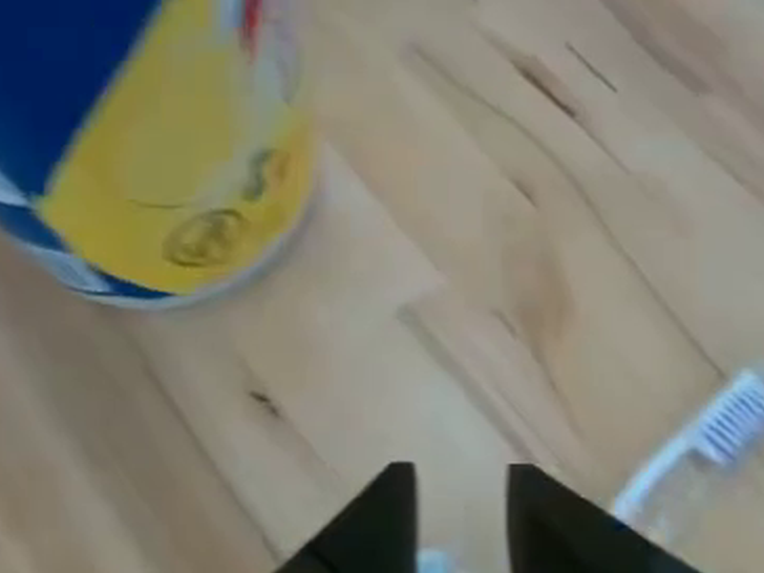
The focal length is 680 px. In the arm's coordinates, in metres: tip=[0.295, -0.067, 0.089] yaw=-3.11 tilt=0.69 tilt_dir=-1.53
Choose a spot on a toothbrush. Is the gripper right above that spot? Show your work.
Toothbrush: at (739, 414)
Going straight down, the gripper lands at: (435, 543)
Offset right in the image ≈ 0.094 m
Offset up in the image ≈ 0.039 m
Image right, in the arm's axes = (cos(yaw), sin(yaw)) = (cos(-3.11), sin(-3.11)) = (-1.000, -0.032)
Image up, in the arm's axes = (-sin(yaw), cos(yaw)) = (0.032, -1.000)
Move = offset right × image right + offset up × image up = 0.094 × (-1.000, -0.032) + 0.039 × (0.032, -1.000) = (-0.093, -0.042) m
Goal = tip + move = (0.295, -0.067) + (-0.093, -0.042) = (0.202, -0.109) m
Length of the move = √((-0.093)² + (-0.042)²) = 0.102 m
Lined up (within 0.02 m)? 0.102 ≥ 0.02, so no
